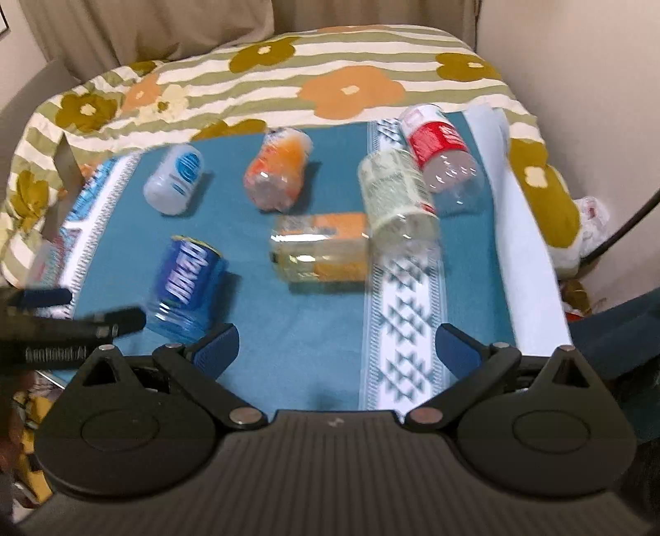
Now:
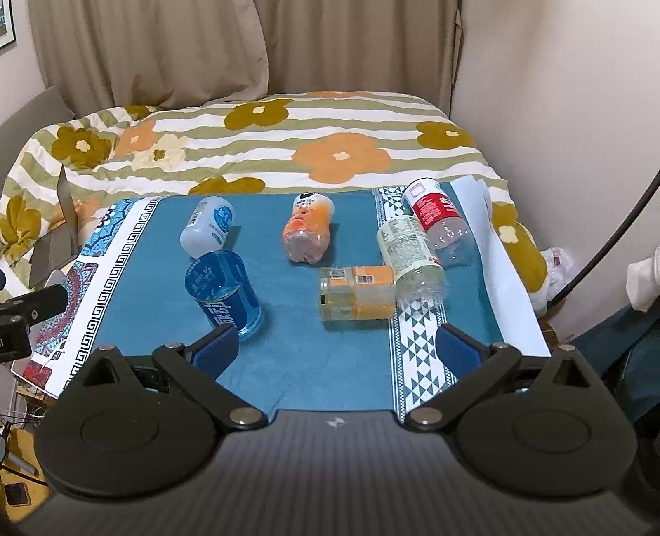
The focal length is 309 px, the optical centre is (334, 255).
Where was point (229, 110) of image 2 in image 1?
[234, 53]
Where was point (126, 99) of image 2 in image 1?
[130, 57]
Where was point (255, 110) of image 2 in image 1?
[260, 51]
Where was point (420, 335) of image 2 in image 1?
[405, 303]
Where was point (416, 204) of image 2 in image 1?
[411, 136]
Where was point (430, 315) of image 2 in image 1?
[422, 276]
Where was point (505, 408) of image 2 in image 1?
on the gripper
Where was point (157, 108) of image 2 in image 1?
[164, 61]
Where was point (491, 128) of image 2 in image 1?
[519, 61]
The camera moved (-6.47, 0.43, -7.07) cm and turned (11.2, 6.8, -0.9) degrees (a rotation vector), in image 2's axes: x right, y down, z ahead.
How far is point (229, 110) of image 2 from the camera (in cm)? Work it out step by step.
In image 1: (234, 53)
Lens distortion: too large to triangulate
Depth ≈ 110.2 cm
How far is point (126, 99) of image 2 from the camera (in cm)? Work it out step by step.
In image 1: (130, 57)
Lens distortion: too large to triangulate
Depth ≈ 119.2 cm
